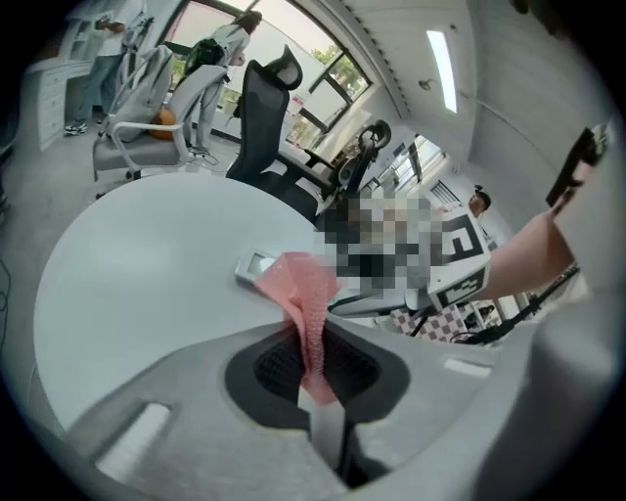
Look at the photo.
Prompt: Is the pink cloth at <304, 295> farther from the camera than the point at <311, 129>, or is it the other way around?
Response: Probably the point at <311, 129>.

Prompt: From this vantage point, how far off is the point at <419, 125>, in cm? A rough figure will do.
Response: The depth is 256 centimetres.

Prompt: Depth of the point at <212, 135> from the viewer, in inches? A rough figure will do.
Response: It's roughly 71 inches from the lens.

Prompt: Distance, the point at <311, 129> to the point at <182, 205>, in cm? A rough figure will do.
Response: Around 367 centimetres.

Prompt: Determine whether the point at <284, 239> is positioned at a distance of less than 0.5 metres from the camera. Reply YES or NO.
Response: YES.

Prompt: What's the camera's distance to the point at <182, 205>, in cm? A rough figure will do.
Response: Approximately 17 centimetres.

